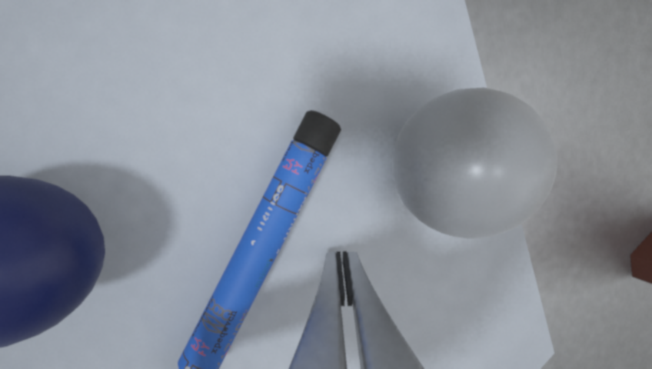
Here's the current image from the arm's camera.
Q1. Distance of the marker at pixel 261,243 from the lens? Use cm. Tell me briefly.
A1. 11.3 cm.

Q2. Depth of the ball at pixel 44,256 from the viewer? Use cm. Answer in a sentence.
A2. That's 6.9 cm.

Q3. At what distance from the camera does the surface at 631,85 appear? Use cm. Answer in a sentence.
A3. Its depth is about 173.6 cm.

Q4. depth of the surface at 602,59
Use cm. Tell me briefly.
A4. Somewhere near 157.8 cm.

